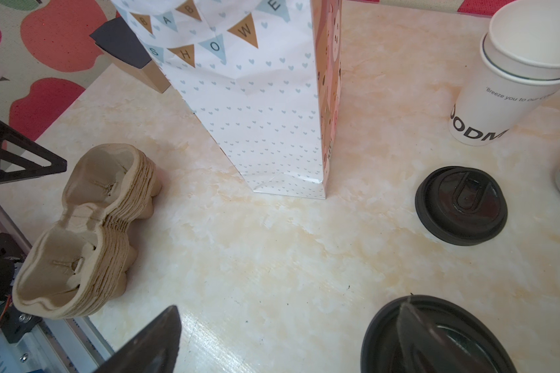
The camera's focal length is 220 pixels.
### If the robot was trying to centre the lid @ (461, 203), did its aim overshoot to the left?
yes

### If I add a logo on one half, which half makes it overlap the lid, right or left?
right

